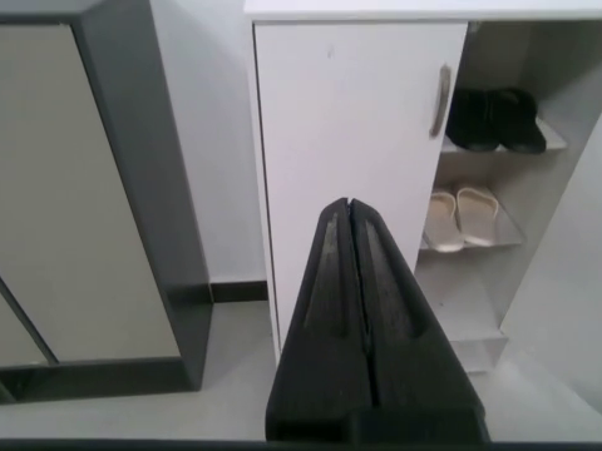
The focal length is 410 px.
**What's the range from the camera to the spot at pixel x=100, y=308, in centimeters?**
Maybe 62.3 centimeters.

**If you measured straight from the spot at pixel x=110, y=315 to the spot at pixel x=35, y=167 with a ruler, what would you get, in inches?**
roughly 10.1 inches

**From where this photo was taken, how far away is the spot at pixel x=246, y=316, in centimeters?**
Estimated at 91.8 centimeters.

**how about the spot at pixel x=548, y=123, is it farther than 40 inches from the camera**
No.

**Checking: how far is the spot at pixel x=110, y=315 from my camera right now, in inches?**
Maybe 24.9 inches.

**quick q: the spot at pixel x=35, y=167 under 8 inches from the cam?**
No.

